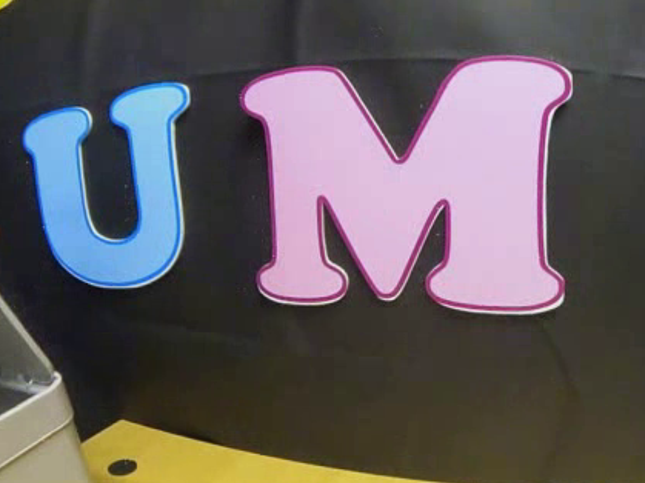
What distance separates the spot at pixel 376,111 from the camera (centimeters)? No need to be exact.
Approximately 47 centimeters
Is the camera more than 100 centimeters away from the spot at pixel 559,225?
No
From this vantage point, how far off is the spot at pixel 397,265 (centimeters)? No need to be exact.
Approximately 50 centimeters
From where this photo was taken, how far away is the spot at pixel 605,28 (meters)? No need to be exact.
Approximately 0.37 meters
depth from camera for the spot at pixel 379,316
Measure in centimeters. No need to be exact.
Approximately 53 centimeters
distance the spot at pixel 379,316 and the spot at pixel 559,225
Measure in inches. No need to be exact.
Approximately 9 inches
